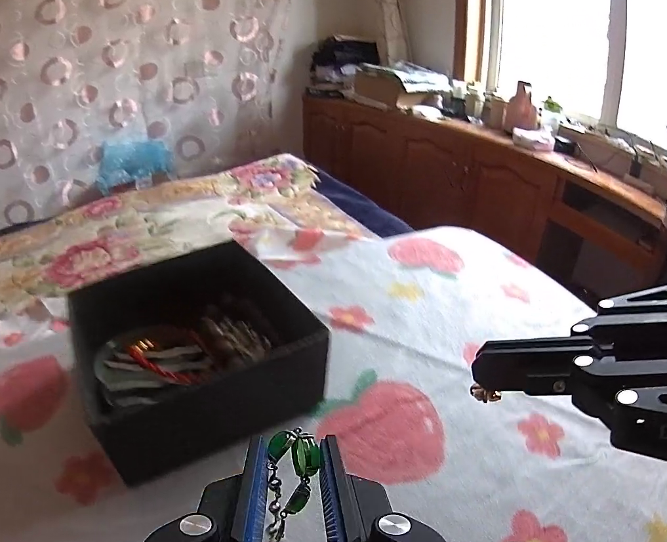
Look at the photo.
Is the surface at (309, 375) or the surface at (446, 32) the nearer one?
The surface at (309, 375).
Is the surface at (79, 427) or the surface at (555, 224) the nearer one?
The surface at (79, 427).
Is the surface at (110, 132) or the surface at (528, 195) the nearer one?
The surface at (528, 195).
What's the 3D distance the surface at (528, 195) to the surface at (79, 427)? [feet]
4.6 ft.
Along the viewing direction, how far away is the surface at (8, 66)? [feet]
3.9 ft.
